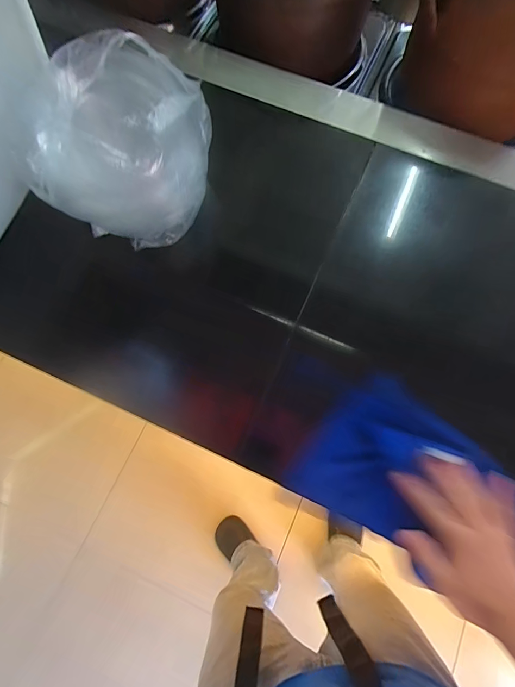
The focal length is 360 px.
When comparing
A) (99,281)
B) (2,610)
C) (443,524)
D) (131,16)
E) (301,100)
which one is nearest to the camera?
(443,524)

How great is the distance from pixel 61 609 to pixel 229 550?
0.626 m

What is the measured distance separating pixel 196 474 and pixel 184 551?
0.307 metres

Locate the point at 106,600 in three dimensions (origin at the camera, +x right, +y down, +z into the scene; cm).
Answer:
(-54.4, 92.5, 130.1)

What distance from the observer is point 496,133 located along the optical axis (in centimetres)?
58.7

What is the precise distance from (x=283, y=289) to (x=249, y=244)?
12.2cm

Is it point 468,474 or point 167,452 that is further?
point 167,452

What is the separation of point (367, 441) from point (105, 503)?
3.818 feet

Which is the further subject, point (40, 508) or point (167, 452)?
point (167, 452)

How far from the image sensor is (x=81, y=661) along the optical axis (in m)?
1.248

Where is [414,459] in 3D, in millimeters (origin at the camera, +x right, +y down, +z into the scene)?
(174, 129, 401)

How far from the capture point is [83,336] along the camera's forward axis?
920 mm

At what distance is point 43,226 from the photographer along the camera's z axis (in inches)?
24.71

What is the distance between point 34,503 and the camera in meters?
1.179

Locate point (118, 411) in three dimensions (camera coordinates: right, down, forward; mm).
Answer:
(-481, 236, 1253)

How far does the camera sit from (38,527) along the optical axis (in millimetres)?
1177

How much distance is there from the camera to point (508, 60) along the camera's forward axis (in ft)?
1.732

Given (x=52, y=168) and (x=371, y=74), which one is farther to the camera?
(x=371, y=74)

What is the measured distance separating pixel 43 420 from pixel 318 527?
3.113 ft

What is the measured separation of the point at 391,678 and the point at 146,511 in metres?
1.145

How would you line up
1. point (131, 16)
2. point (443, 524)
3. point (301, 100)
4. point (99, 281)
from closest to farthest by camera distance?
point (443, 524) < point (301, 100) < point (131, 16) < point (99, 281)

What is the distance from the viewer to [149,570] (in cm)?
136.2

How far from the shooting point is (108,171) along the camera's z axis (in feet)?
1.198
